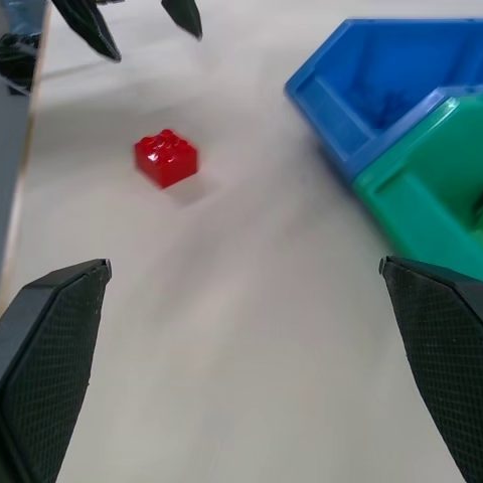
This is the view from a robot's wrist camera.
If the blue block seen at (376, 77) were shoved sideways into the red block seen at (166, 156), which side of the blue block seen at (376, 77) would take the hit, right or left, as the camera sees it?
left
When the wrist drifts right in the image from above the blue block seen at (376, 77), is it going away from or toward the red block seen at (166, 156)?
away from
